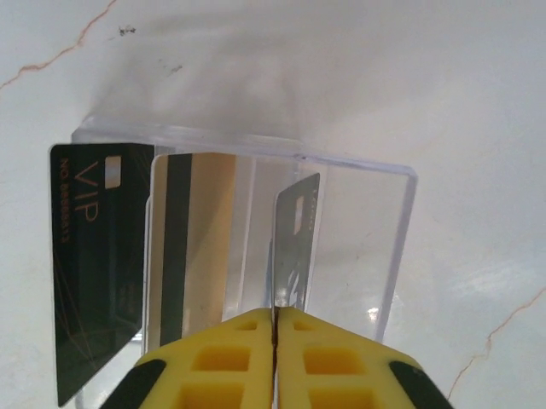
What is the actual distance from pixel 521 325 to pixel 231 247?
164 millimetres

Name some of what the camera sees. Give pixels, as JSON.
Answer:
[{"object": "thin grey card", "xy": [294, 247]}]

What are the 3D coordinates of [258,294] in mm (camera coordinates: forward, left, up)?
(157, 6, -42)

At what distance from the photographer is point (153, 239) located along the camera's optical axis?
9.7 cm

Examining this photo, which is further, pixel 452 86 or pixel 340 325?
pixel 340 325

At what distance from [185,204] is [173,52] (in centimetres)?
7.0

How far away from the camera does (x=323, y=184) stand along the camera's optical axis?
0.154 m

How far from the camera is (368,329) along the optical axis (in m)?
0.174

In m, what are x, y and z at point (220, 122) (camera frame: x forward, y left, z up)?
(0.145, 0.022, 0.036)

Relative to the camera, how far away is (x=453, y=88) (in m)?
0.148

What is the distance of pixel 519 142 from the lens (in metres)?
0.156

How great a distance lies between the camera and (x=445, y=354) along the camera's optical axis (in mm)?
181

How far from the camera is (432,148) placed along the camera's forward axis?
0.506 ft

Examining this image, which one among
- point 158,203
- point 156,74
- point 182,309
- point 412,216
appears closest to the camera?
point 158,203

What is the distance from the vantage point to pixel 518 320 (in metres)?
0.180

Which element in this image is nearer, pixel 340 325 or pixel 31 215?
pixel 31 215

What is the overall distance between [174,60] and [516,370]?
240 mm

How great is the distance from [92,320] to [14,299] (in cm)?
7.5
